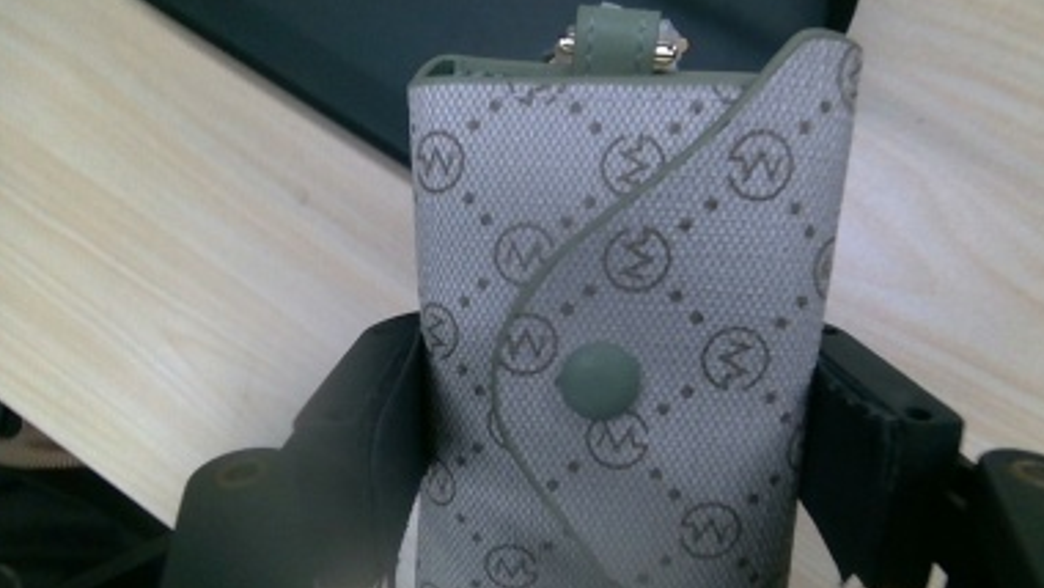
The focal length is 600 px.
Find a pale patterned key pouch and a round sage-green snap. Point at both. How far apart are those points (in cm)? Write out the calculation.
Pale patterned key pouch: pixel (630, 188), depth ≈ 7.0 cm
Round sage-green snap: pixel (597, 380), depth ≈ 7.4 cm
Difference across the image ≈ 2.3 cm
Depth difference = 7.4 − 7.0 = 0.4 cm
Total distance = √(difference across the image² + depth difference²) = √(2.3² + 0.4²) = 2.3 cm
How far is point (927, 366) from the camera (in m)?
0.19
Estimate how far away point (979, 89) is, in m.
0.18
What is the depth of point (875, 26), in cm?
18.2
